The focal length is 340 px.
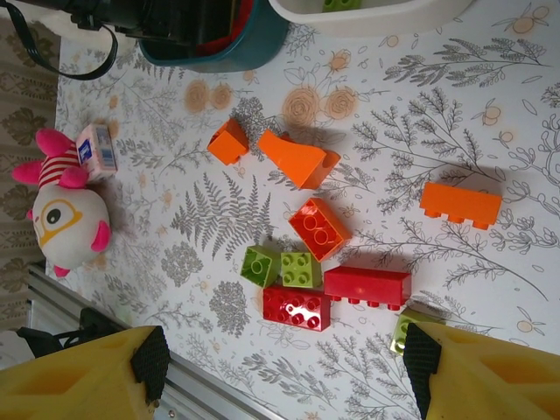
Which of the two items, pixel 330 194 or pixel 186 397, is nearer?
pixel 330 194

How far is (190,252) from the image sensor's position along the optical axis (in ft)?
1.362

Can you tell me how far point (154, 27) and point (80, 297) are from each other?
0.467 meters

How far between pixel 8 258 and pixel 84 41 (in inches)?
17.50

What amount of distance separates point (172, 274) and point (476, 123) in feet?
1.203

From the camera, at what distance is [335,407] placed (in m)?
0.314

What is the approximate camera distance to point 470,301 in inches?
9.95

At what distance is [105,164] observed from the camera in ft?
1.588

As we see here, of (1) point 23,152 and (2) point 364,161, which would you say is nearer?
(2) point 364,161

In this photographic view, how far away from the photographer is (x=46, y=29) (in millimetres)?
621

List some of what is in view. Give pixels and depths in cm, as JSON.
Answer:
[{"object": "small box", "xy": [96, 147], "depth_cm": 48.2}]

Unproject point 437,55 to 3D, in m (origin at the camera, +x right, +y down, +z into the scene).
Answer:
(0.120, -0.119, 0.262)

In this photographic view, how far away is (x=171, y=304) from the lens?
43.5 centimetres

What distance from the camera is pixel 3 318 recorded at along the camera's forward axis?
0.647m

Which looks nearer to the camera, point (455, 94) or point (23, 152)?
point (455, 94)

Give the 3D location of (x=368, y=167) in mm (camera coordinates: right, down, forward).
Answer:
(74, -36, 294)

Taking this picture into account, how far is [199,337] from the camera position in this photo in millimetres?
410

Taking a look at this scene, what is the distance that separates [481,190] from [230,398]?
0.336 meters
